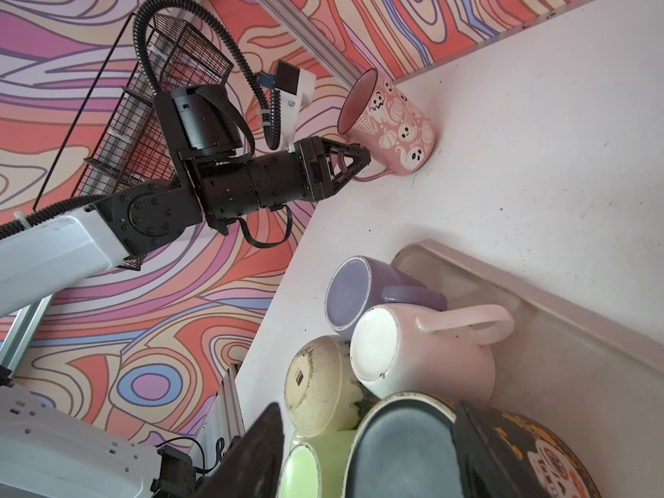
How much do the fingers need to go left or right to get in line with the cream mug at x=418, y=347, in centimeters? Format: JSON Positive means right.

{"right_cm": 3.9}

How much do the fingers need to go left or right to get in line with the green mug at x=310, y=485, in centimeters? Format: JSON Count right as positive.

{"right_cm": -3.5}

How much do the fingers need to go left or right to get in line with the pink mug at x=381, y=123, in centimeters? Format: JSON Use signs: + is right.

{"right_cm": 2.7}

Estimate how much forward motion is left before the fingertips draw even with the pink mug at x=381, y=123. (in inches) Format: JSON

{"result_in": 12.8}

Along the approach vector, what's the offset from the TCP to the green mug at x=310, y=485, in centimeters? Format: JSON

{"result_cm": 5.0}

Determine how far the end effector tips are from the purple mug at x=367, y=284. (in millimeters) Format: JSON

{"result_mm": 173}

